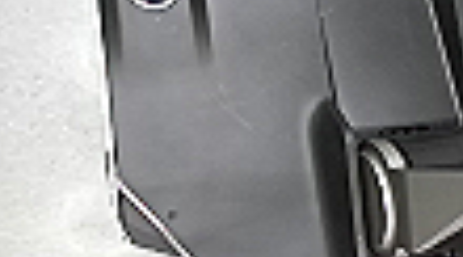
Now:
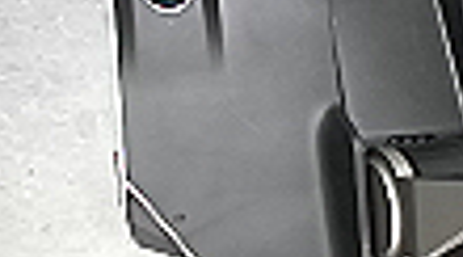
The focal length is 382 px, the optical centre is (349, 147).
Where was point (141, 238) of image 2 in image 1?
[134, 237]
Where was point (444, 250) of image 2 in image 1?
[435, 241]
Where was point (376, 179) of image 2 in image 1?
[368, 170]
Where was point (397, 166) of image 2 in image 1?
[389, 157]
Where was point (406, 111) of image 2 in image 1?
[398, 103]
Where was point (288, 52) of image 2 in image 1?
[277, 46]
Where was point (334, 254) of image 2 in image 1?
[329, 248]
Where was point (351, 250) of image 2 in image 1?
[346, 243]
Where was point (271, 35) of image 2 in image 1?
[260, 29]
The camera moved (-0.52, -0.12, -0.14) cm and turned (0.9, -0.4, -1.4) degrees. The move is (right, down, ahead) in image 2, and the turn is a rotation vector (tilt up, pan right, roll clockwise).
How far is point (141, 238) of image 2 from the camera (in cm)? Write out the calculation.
Same point in image 1: (134, 237)
Lens distortion: small
Corrected for the turn = (134, 237) rotated by (-0.9, 0.4, 1.4) degrees = (135, 238)
Parallax in x = 135 - 141 = -6 px, too small to triangulate
Depth by eye ≈ 40.1 cm
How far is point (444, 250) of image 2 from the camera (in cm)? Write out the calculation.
Same point in image 1: (435, 241)
Lens distortion: small
Corrected for the turn = (435, 241) rotated by (-0.9, 0.4, 1.4) degrees = (436, 250)
Parallax in x = 436 - 444 = -8 px, too small to triangulate
Depth by eye ≈ 32.1 cm
